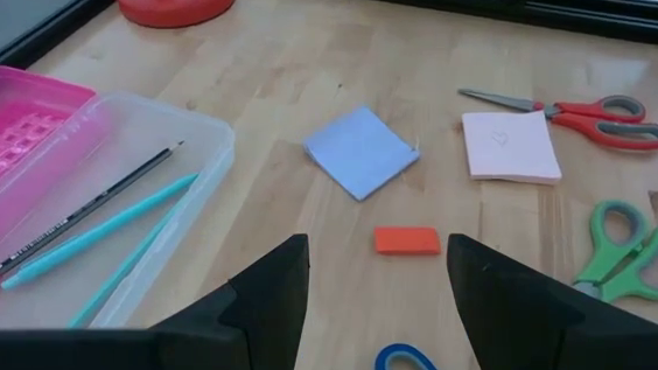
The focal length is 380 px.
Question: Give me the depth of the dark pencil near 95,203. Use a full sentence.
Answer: The estimated depth of the dark pencil near 95,203 from the camera is 300 millimetres.

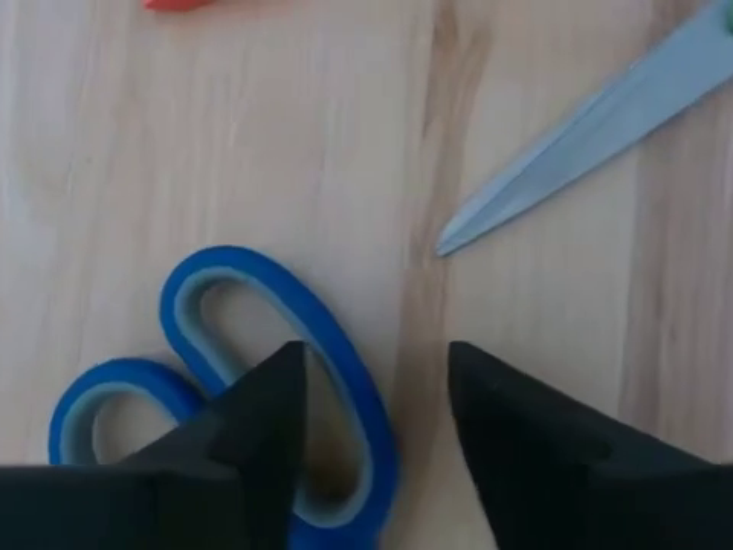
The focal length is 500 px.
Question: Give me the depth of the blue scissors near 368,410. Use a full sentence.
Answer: The estimated depth of the blue scissors near 368,410 from the camera is 106 millimetres.

